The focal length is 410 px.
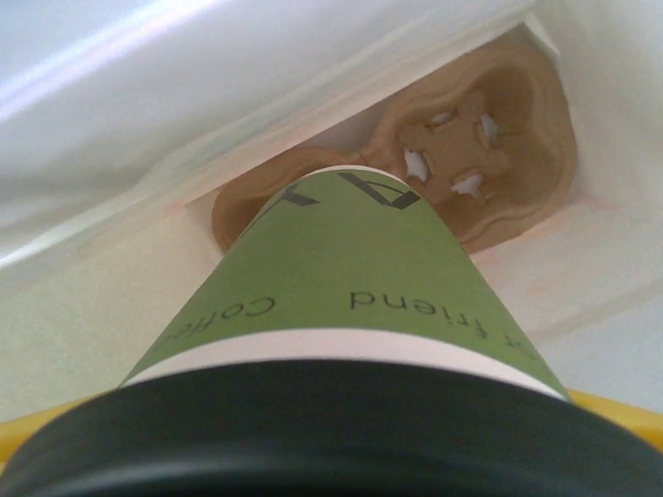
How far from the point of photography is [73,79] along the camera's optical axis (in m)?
0.28

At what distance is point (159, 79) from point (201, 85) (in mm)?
29

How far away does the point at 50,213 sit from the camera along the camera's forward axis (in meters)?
0.30

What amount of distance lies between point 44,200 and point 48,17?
125 millimetres

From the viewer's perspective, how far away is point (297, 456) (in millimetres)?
49

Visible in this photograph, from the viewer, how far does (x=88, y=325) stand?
12.91 inches

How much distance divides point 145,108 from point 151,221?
0.08 m

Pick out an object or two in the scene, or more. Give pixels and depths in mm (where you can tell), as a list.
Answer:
- black lid (312,435): 49 mm
- brown cardboard carrier (476,156)
- takeout coffee (342,301): 72 mm

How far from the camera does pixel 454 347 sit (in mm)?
63

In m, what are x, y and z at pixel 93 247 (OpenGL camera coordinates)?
(-0.178, 0.001, -0.310)

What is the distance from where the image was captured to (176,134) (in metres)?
0.28

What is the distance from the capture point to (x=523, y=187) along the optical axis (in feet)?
0.83

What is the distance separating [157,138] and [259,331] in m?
0.26

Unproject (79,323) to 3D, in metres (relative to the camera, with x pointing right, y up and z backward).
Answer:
(-0.201, -0.060, -0.328)

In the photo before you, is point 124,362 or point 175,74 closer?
point 175,74

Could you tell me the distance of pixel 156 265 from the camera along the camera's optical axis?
310 millimetres

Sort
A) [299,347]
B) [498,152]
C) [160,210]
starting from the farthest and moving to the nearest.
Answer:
[160,210] > [498,152] > [299,347]

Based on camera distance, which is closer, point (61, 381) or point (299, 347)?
point (299, 347)
